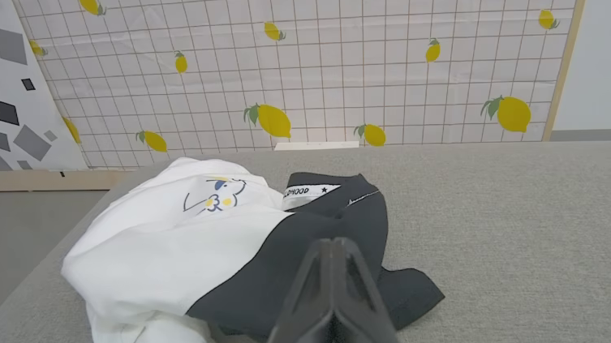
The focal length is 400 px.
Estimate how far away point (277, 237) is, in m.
0.24
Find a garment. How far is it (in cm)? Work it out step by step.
Pixel: (183, 259)
Opposite edges: (90, 323), (384, 204)
Apparent size = √((384 − 90)² + (323 − 204)²) = 317 px
Actual size ≈ 21.0 cm
Depth = focal length × actual size ÷ apparent size = 400 × 21.0 ÷ 317 = 26.5 cm
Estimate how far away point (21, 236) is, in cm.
102.2
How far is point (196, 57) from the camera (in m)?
0.92
